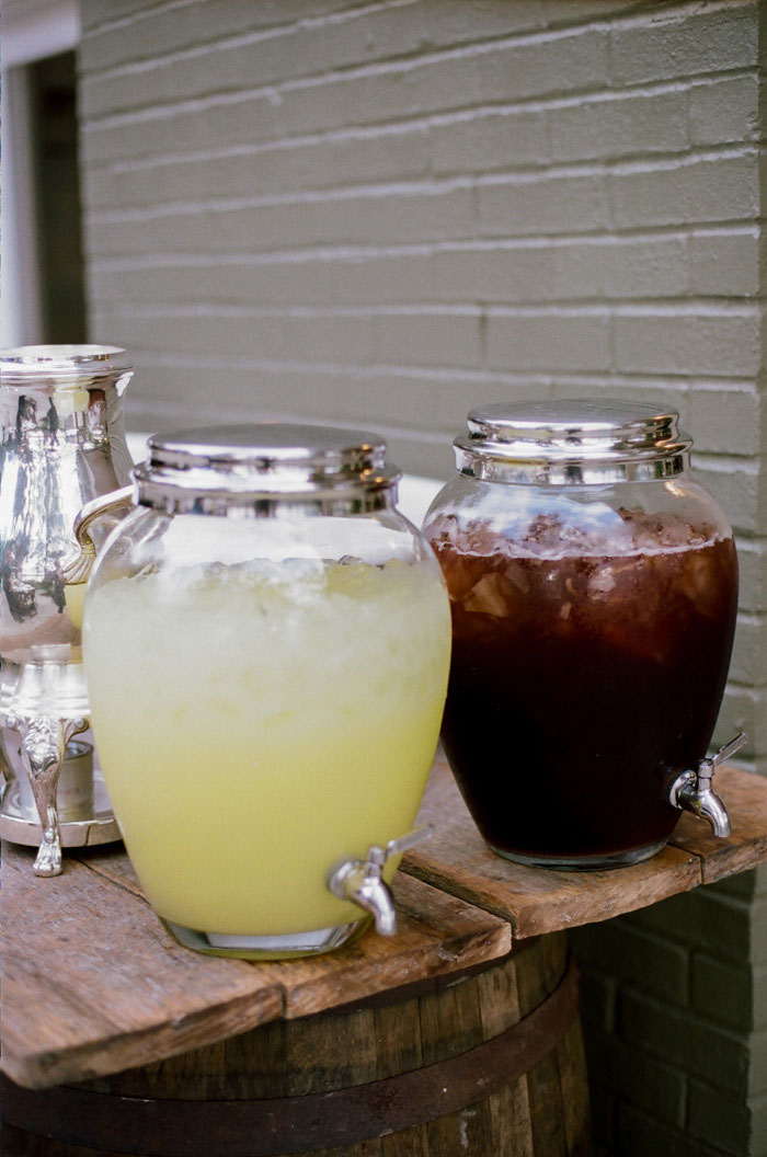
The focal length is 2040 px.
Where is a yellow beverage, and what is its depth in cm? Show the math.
Pixel: (264, 729)
Edge pixels: (163, 916), (357, 562)
Size in the image = √((357 - 163)² + (916 - 562)²) = 404 px
True size ≈ 25.6 cm
Depth = focal length · true size / size in the image = 2040 · 25.6 / 404 = 129.3 cm
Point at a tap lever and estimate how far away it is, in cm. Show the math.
Pixel: (702, 790)
Edge pixels: (698, 816), (742, 731)
Size in the image = √((742 - 698)² + (816 - 731)²) = 96 px
True size ≈ 6.8 cm
Depth = focal length · true size / size in the image = 2040 · 6.8 / 96 = 144.5 cm
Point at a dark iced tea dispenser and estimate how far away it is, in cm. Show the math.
Pixel: (584, 631)
Edge pixels: (574, 401), (595, 867)
Size in the image = √((595 - 574)² + (867 - 401)²) = 466 px
True size ≈ 32.4 cm
Depth = focal length · true size / size in the image = 2040 · 32.4 / 466 = 141.8 cm
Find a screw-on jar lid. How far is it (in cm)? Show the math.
Pixel: (265, 469)
Edge pixels: (136, 469), (392, 467)
Size in the image = √((392 - 136)² + (469 - 467)²) = 256 px
True size ≈ 16.2 cm
Depth = focal length · true size / size in the image = 2040 · 16.2 / 256 = 129.1 cm
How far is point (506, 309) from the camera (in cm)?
214.7
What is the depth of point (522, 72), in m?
2.07
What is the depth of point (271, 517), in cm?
128.2
